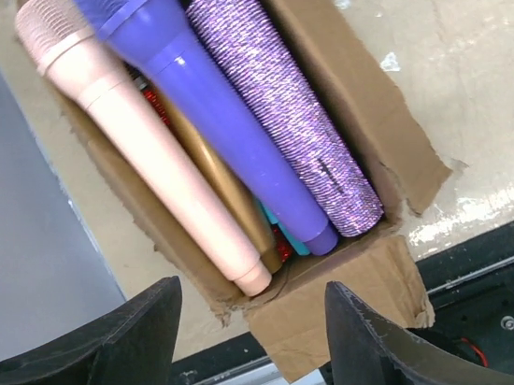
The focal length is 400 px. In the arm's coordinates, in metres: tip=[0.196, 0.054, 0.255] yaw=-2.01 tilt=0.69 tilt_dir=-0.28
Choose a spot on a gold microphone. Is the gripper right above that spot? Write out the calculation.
Gold microphone: pixel (235, 195)
Where the gripper would land: (286, 223)
Gap right in the image ≈ -0.038 m
Gap up in the image ≈ 0.017 m
Image right, in the arm's axes = (cos(yaw), sin(yaw)) = (cos(-2.01), sin(-2.01)) = (-0.425, -0.905)
Image up, in the arm's axes = (-sin(yaw), cos(yaw)) = (0.905, -0.425)
Move = gap right * image right + gap up * image up = -0.038 * (-0.425, -0.905) + 0.017 * (0.905, -0.425) = (0.032, 0.027) m
Target = tip + move = (0.196, 0.054) + (0.032, 0.027) = (0.228, 0.081) m
Distance to move = sqrt(0.032^2 + 0.027^2) = 0.042 m
Lined up (within 0.02 m)? 0.042 >= 0.02, so no
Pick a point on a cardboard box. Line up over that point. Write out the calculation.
Cardboard box: pixel (370, 263)
Where the gripper would land: (286, 223)
Gap right in the image ≈ 0.057 m
Gap up in the image ≈ -0.020 m
Image right, in the arm's axes = (cos(yaw), sin(yaw)) = (cos(-2.01), sin(-2.01)) = (-0.425, -0.905)
Image up, in the arm's axes = (-sin(yaw), cos(yaw)) = (0.905, -0.425)
Move = gap right * image right + gap up * image up = 0.057 * (-0.425, -0.905) + (-0.020) * (0.905, -0.425) = (-0.042, -0.043) m
Target = tip + move = (0.196, 0.054) + (-0.042, -0.043) = (0.154, 0.011) m
Distance to move = sqrt((-0.042)^2 + (-0.043)^2) = 0.060 m
Lined up to begin with (within 0.02 m)? 0.060 >= 0.02, so no
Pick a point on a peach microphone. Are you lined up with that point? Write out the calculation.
Peach microphone: pixel (78, 64)
Where the gripper would land: (286, 223)
Gap right in the image ≈ -0.118 m
Gap up in the image ≈ 0.099 m
Image right, in the arm's axes = (cos(yaw), sin(yaw)) = (cos(-2.01), sin(-2.01)) = (-0.425, -0.905)
Image up, in the arm's axes = (-sin(yaw), cos(yaw)) = (0.905, -0.425)
Move = gap right * image right + gap up * image up = -0.118 * (-0.425, -0.905) + 0.099 * (0.905, -0.425) = (0.140, 0.065) m
Target = tip + move = (0.196, 0.054) + (0.140, 0.065) = (0.336, 0.119) m
Distance to move = sqrt(0.140^2 + 0.065^2) = 0.154 m
Lined up (within 0.02 m)? 0.154 >= 0.02, so no
